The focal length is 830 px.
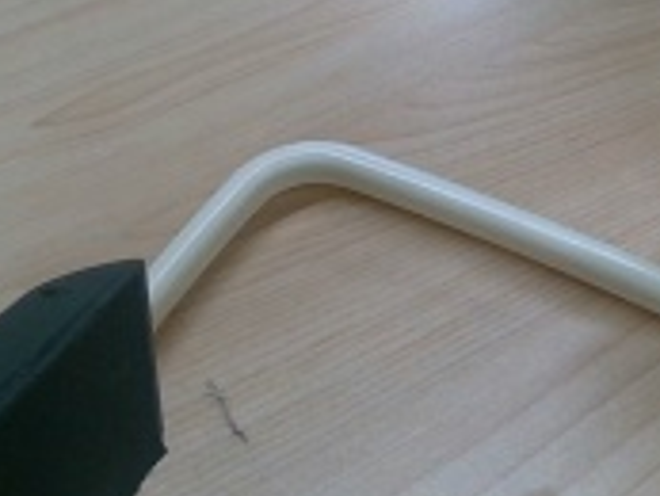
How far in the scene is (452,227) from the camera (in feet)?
0.75

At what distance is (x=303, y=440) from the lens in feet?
0.66

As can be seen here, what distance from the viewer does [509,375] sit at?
206 millimetres

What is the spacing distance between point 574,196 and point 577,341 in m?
0.05

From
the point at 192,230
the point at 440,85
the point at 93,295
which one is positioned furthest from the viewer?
the point at 440,85

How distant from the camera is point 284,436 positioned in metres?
0.20

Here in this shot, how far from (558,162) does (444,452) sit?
9.8cm

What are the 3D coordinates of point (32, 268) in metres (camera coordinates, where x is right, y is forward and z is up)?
(-0.080, 0.238, -0.006)

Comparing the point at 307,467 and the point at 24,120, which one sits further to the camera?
the point at 24,120

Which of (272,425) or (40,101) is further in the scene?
(40,101)

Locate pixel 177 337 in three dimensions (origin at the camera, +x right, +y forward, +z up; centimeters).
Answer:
(-3.9, 22.2, -2.3)

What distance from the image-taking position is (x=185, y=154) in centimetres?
25.7

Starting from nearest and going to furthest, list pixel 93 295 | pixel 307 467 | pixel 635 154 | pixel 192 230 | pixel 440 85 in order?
pixel 93 295, pixel 307 467, pixel 192 230, pixel 635 154, pixel 440 85

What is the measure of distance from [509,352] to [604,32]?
12.9 cm

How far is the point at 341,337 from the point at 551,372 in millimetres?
55

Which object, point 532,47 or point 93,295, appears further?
point 532,47

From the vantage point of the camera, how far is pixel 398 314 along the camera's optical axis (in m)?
0.22

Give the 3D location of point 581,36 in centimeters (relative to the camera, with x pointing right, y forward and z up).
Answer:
(8.6, 27.3, 7.2)

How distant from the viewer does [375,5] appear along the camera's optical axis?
29.0 centimetres

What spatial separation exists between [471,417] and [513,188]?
7.3cm

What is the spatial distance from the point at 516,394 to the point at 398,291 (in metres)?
0.04

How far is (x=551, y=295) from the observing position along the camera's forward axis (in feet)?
0.72

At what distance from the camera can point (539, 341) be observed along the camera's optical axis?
21.1 centimetres
